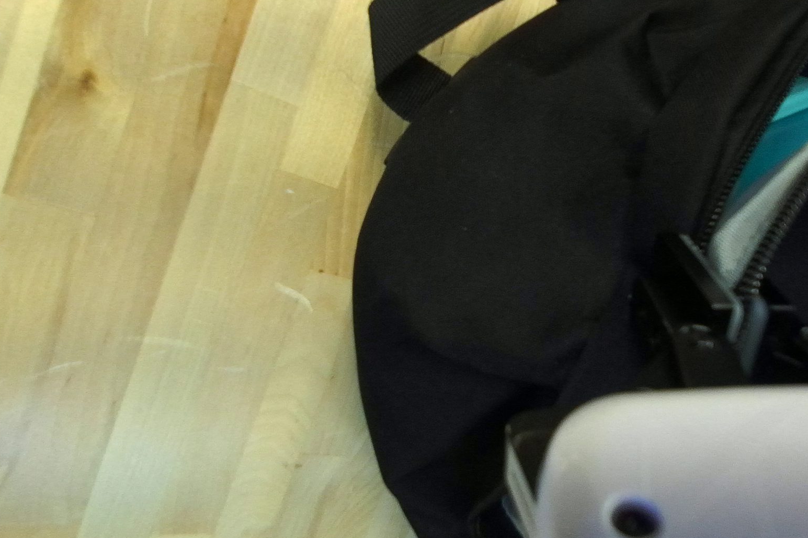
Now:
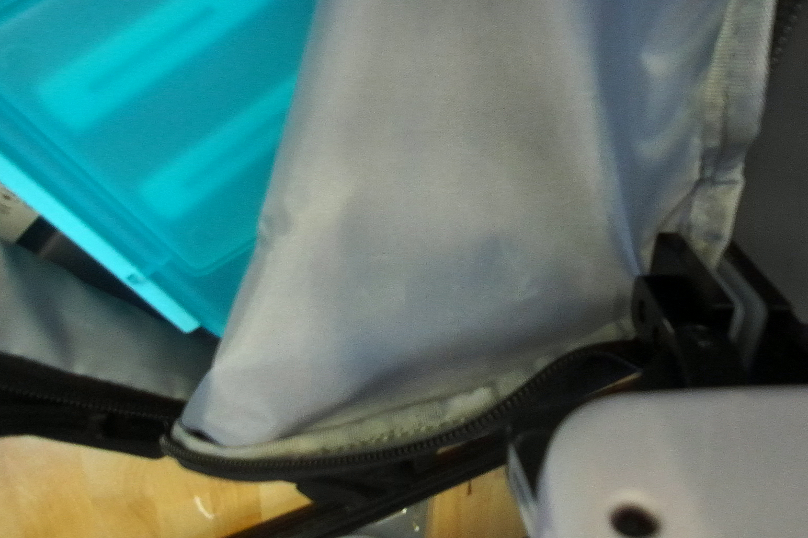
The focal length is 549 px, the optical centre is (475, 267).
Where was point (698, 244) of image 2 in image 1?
moved
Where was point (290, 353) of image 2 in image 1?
out of view
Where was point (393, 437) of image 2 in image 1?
out of view
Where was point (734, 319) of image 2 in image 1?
on the gripper
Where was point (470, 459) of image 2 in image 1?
out of view
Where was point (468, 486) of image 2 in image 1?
out of view
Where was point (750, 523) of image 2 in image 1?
on the gripper
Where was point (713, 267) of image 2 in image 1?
on the gripper
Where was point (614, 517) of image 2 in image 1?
on the gripper
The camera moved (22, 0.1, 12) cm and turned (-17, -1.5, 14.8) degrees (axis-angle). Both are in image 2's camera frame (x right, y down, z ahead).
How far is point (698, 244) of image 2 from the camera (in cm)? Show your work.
Match in image 1: it moved, so can't triangulate
Depth ~ 15.5 cm
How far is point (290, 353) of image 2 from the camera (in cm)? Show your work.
Match in image 1: out of view, so can't triangulate
Depth ~ 15.8 cm
